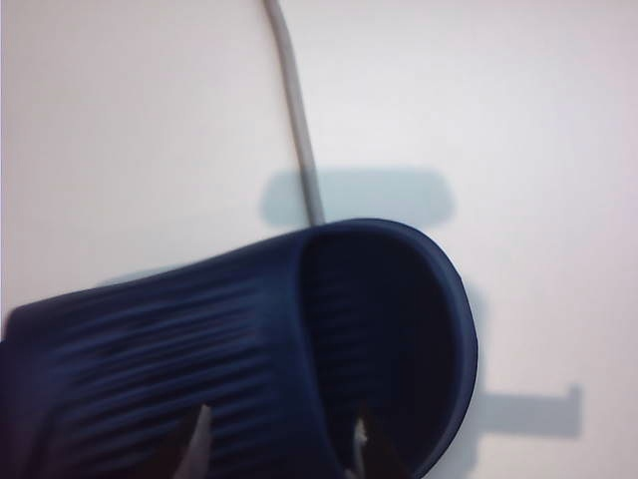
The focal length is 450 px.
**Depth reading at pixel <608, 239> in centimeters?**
19.3

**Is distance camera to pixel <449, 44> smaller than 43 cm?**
Yes.

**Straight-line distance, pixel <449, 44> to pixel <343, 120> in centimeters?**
6.2

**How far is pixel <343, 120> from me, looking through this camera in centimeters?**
22.1

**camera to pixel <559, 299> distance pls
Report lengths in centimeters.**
19.2

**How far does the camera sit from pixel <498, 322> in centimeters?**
19.4

